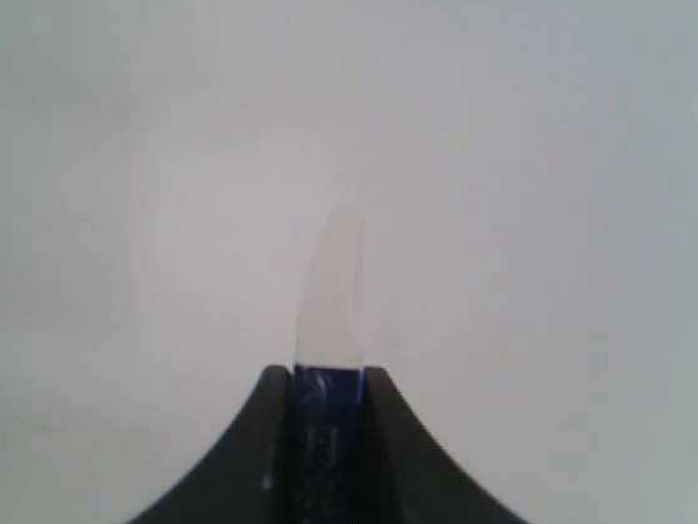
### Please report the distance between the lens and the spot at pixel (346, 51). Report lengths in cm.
43.2 centimeters or so.

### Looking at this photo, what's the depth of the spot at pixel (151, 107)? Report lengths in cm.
Maybe 42.9 centimeters.

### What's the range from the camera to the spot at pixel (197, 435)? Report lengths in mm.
553 millimeters, roughly.

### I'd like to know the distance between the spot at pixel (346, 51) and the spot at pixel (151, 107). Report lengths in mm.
My estimate is 144 millimeters.

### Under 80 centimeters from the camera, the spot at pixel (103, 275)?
yes

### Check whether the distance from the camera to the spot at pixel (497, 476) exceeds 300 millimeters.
yes

